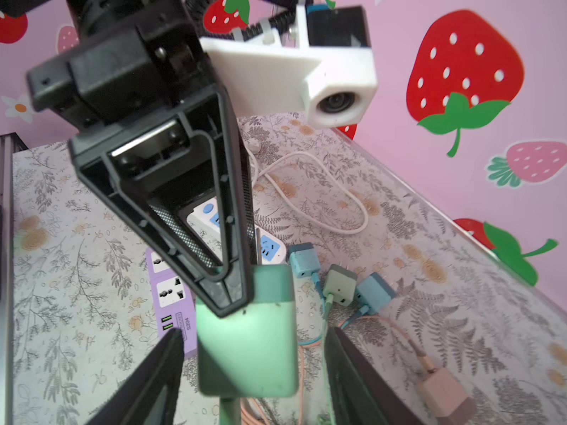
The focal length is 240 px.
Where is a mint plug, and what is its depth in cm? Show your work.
Position in the image: (245, 352)
Opposite edges: (197, 333), (296, 330)
Apparent size = √((296 − 197)² + (333 − 330)²) = 99 px
True size ≈ 3.7 cm
Distance = focal length × true size ÷ apparent size = 240 × 3.7 ÷ 99 = 9.0 cm
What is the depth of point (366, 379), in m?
0.069
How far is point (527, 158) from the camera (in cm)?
37.7
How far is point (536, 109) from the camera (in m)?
0.352
